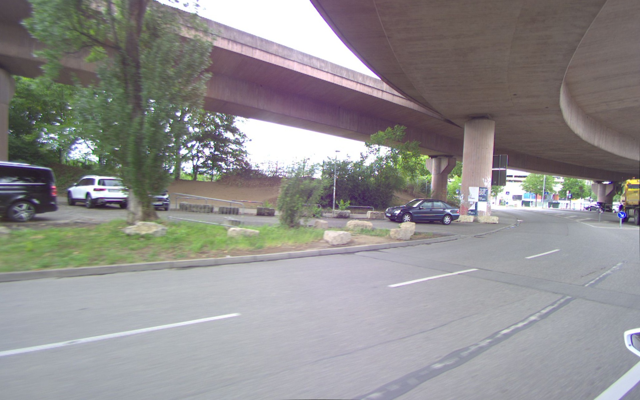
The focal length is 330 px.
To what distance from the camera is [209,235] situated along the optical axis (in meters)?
10.0

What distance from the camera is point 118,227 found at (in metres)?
9.81

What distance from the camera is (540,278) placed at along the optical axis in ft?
22.2

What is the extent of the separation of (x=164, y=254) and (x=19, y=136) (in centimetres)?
3144

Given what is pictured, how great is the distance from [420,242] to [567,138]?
2378 cm

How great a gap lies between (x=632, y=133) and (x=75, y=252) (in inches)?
1702

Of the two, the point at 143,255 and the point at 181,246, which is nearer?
the point at 143,255

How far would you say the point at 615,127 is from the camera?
3032 centimetres

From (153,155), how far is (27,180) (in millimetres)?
4659

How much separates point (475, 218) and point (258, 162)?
18.4 m

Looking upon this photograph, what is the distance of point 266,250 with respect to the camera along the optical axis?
9.20m

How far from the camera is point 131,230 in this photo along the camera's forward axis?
921 cm

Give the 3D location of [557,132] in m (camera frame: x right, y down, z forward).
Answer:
(18.98, -5.38, 26.46)

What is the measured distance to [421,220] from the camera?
20046mm

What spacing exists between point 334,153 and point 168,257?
697 inches

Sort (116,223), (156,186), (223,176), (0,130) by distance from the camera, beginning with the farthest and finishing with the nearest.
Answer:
(223,176), (0,130), (156,186), (116,223)

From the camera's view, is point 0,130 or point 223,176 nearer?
point 0,130

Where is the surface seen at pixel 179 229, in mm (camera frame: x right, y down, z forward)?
(-4532, 819, 10395)

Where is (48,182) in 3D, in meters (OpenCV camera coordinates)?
(-9.60, -0.69, 11.52)

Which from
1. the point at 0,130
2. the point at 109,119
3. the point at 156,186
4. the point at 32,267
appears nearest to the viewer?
the point at 32,267

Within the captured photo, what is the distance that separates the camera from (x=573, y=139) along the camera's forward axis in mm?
28039

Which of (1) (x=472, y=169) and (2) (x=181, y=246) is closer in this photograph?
(2) (x=181, y=246)

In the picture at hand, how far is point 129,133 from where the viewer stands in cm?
950
